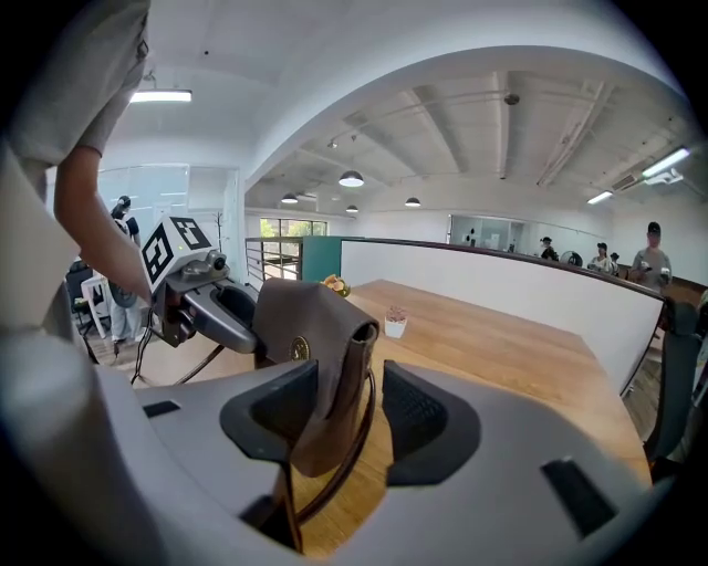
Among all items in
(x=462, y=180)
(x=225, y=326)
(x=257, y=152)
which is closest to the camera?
(x=225, y=326)

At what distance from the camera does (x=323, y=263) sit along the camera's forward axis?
1.385 meters

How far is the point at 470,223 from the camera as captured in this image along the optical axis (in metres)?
4.927

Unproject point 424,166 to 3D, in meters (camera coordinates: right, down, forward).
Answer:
(2.222, -3.616, 4.506)

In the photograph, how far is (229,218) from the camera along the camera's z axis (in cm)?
310.1

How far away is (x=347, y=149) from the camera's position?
368.6 cm

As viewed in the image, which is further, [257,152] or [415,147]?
[415,147]

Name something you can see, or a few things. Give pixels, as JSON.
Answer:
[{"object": "backpack", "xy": [321, 332]}]

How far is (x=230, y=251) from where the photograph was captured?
335.3cm

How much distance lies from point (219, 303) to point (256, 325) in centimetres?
5.4

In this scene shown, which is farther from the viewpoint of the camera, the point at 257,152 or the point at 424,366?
the point at 257,152

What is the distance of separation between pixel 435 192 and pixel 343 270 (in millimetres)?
5786

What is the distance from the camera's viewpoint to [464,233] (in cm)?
516.0

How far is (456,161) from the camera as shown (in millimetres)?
3957

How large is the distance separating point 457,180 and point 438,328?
21.028ft

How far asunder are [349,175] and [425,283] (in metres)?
3.247

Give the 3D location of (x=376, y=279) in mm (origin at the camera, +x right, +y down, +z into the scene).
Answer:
(138, -3, 1027)

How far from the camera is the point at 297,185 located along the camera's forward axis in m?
5.014
